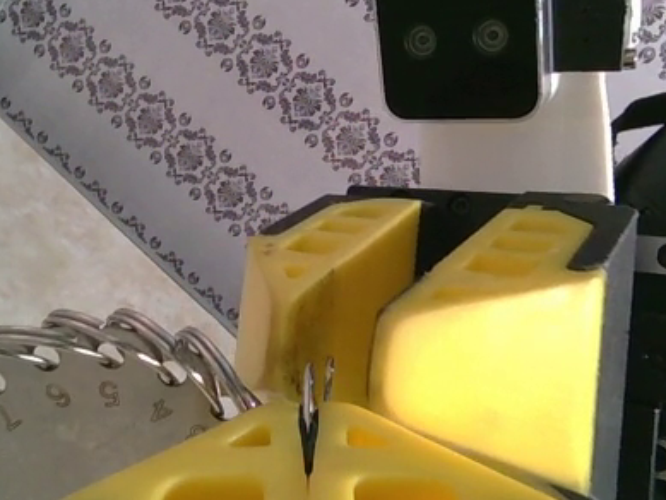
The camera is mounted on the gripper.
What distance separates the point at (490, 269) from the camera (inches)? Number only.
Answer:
4.5
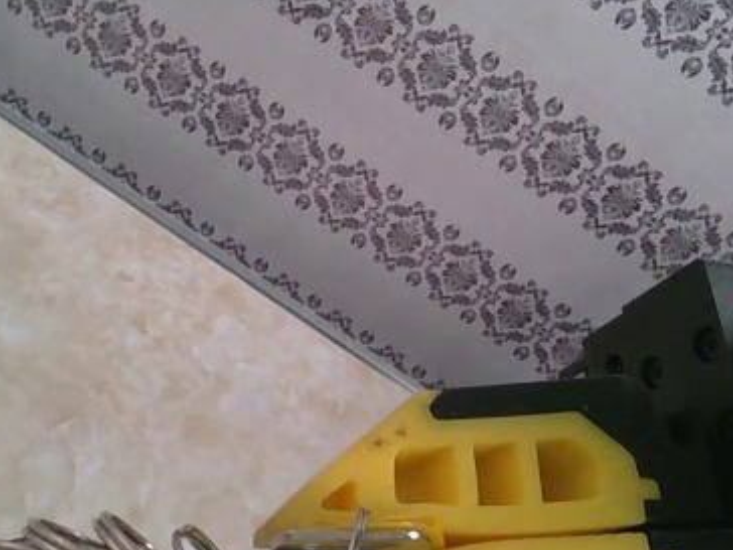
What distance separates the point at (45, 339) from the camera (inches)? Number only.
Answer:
19.0
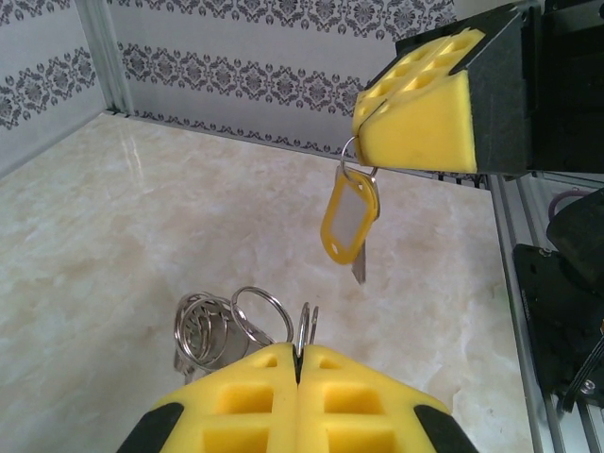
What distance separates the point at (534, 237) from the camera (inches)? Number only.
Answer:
19.6
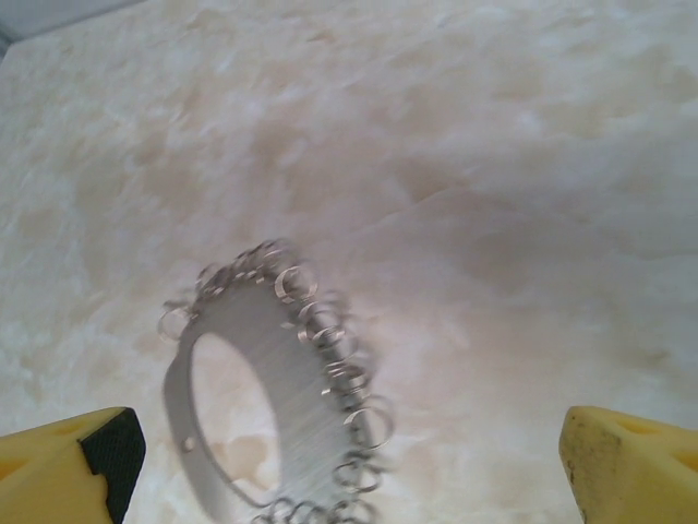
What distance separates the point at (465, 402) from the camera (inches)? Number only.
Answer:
8.3
